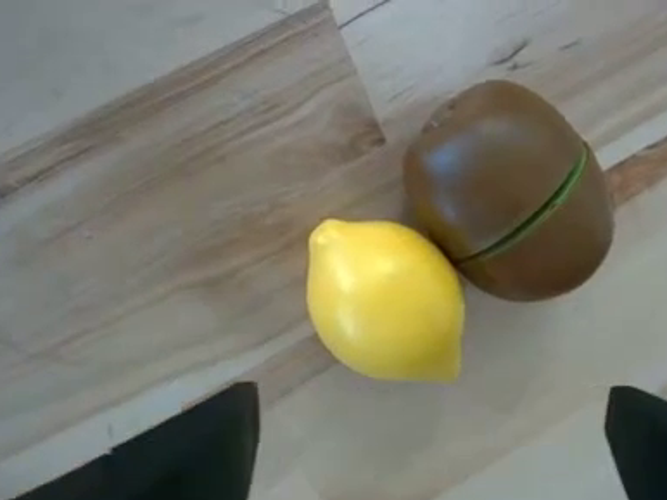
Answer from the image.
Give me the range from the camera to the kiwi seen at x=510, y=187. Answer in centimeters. 14.5
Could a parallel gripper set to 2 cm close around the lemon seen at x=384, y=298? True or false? False.
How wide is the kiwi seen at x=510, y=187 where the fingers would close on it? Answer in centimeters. 6.4
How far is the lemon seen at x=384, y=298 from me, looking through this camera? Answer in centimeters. 14.6
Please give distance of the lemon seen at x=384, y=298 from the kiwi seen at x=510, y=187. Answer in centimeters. 4.4
